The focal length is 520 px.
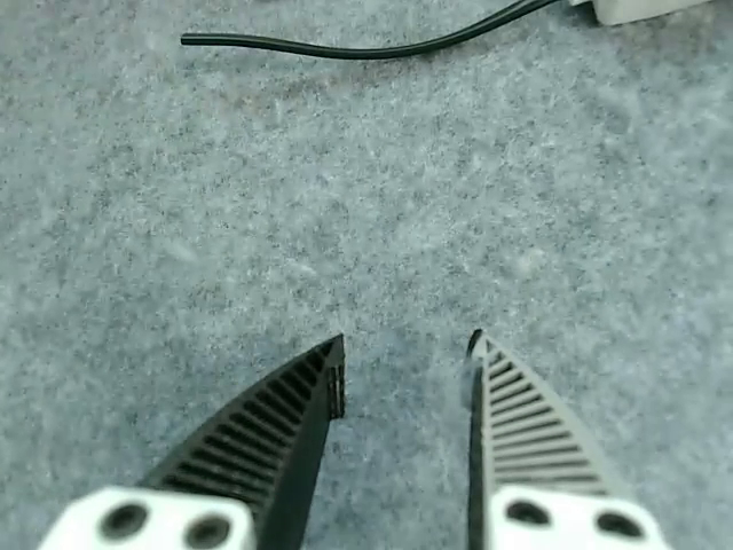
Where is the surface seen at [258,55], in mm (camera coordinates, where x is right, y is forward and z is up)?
(-39, 188, 80)

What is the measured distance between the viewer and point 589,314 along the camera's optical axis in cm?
14.0

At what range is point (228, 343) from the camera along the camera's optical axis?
0.163m

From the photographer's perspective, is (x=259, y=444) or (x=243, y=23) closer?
(x=259, y=444)

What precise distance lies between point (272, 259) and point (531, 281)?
8.0 cm

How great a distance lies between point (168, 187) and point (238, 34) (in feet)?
0.198

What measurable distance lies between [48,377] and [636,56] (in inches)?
8.40

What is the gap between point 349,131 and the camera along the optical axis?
0.172m

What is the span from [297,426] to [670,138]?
13.0cm

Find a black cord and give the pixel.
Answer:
[344,49]

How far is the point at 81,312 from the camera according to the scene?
0.178 m

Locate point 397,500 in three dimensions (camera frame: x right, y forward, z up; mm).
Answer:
(9, 140, -61)

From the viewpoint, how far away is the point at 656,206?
0.471 ft

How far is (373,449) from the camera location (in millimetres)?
145

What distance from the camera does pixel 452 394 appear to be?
0.471ft

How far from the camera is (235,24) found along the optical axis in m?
0.194

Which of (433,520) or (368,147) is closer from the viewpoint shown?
(433,520)

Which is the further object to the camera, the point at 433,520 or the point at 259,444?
the point at 433,520
